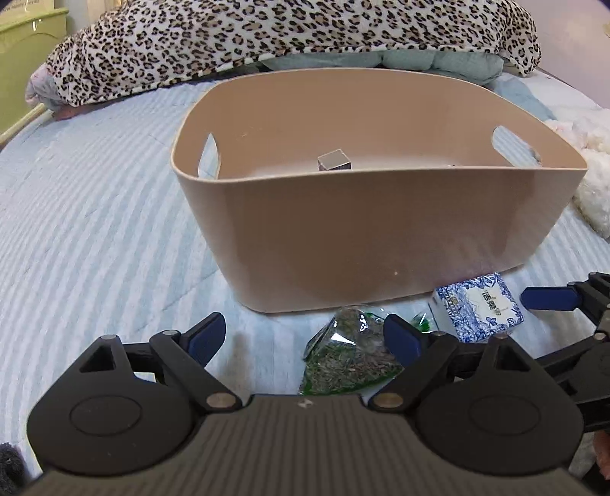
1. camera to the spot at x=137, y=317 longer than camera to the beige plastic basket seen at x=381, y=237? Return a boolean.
True
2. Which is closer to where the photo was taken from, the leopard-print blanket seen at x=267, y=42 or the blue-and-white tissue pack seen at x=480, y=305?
blue-and-white tissue pack
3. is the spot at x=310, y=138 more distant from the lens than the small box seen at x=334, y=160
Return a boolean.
True
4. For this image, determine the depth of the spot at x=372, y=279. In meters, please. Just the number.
0.160
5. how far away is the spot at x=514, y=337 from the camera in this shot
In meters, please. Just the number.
0.167
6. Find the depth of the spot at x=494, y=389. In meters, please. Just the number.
0.055
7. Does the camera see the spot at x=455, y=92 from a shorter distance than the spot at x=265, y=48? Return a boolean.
True
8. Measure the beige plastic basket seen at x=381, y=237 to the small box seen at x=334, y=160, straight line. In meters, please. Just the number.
0.124
